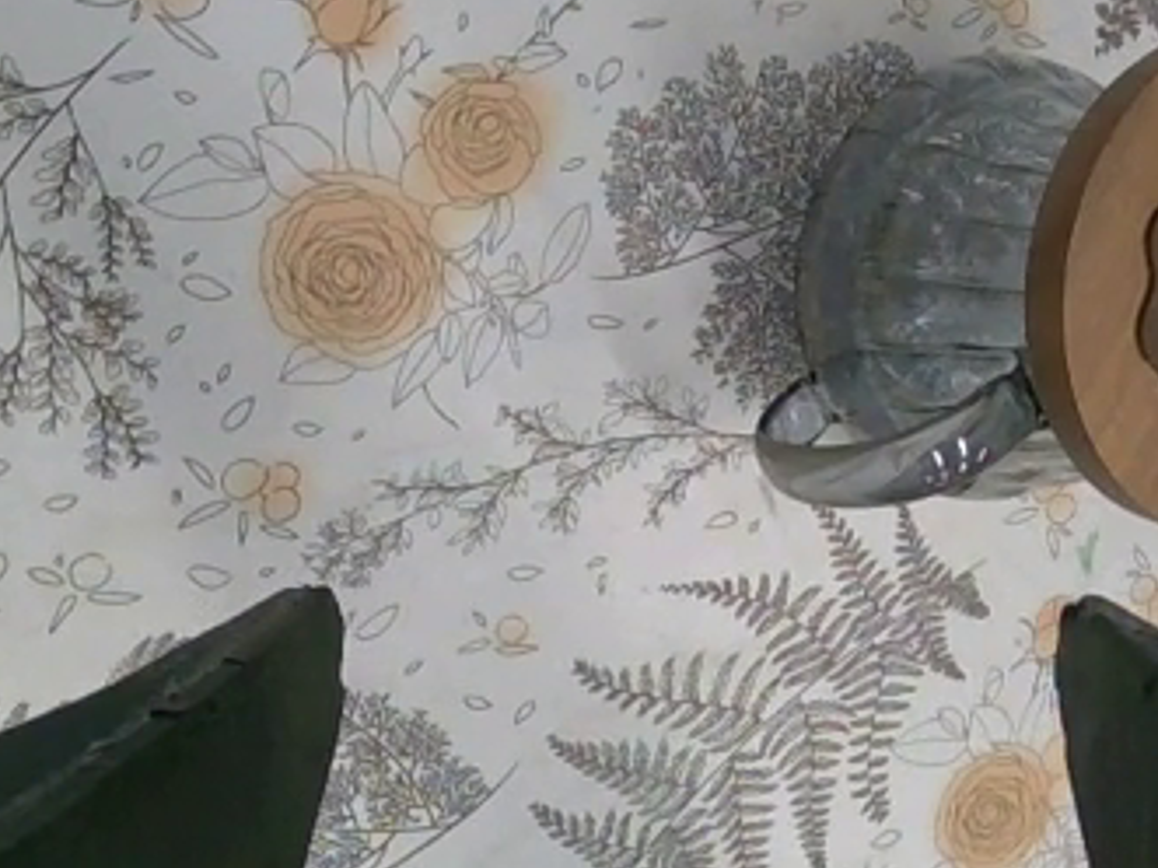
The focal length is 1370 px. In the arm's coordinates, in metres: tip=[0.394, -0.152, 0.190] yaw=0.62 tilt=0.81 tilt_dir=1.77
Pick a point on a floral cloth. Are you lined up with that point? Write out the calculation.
Floral cloth: pixel (225, 75)
Where the gripper would land if it went straight down: (393, 430)
Gap right in the image ≈ -0.033 m
Gap up in the image ≈ 0.075 m
Image right, in the arm's axes = (cos(yaw), sin(yaw)) = (cos(0.62), sin(0.62)) = (0.814, 0.581)
Image up, in the arm's axes = (-sin(yaw), cos(yaw)) = (-0.581, 0.814)
Move = gap right * image right + gap up * image up = -0.033 * (0.814, 0.581) + 0.075 * (-0.581, 0.814) = (-0.070, 0.042) m
Goal = tip + move = (0.394, -0.152) + (-0.070, 0.042) = (0.324, -0.110) m
Distance to move = sqrt((-0.070)^2 + 0.042^2) = 0.082 m
Lined up (within 0.02 m)? 0.082 >= 0.02, so no
